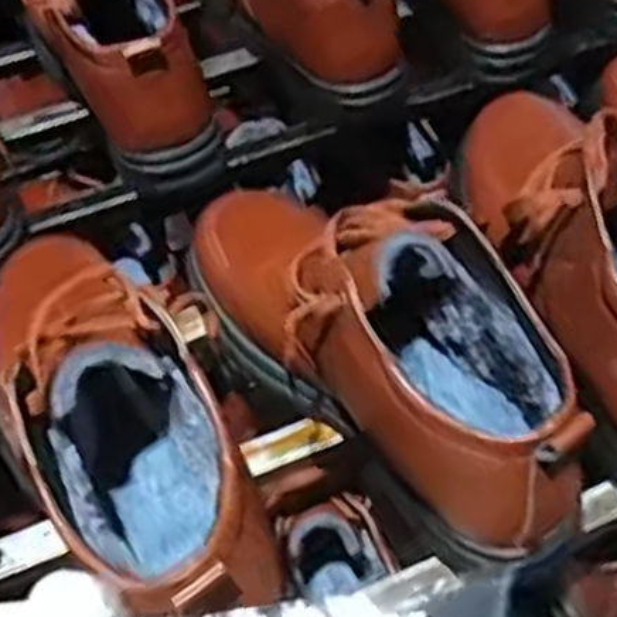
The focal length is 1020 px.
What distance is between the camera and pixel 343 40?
760 mm

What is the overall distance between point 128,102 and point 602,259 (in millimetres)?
377

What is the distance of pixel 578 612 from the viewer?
2.277ft

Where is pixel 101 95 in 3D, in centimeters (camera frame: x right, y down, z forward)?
(-14.6, -15.0, 73.3)

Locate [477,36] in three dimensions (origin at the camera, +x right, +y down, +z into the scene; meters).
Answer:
(0.136, -0.218, 0.812)

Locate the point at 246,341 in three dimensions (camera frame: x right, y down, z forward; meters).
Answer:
(-0.035, 0.020, 0.594)

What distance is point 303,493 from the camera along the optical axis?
2.316ft

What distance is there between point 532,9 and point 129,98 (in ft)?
1.047

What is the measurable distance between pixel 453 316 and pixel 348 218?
0.073 m

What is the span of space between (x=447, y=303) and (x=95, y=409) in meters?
0.198

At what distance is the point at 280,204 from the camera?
0.616 meters

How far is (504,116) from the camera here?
2.122ft

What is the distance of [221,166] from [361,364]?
0.372m

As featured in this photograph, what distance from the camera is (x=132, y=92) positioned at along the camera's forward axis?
714 millimetres

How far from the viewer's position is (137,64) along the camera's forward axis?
0.703 meters

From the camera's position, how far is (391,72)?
2.561ft

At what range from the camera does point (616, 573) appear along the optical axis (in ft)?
2.105

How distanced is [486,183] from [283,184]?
38.9 centimetres
